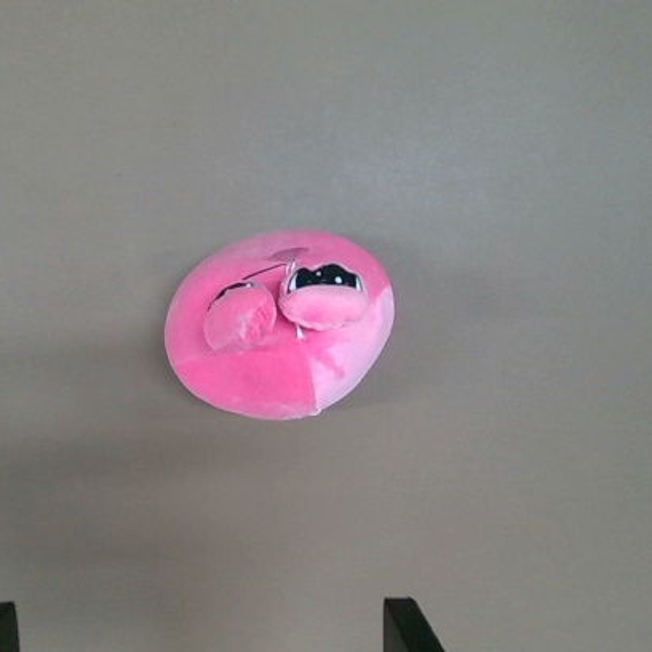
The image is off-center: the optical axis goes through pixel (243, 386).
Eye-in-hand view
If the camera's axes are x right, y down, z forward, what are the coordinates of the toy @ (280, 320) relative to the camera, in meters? (0.025, -0.045, 0.422)
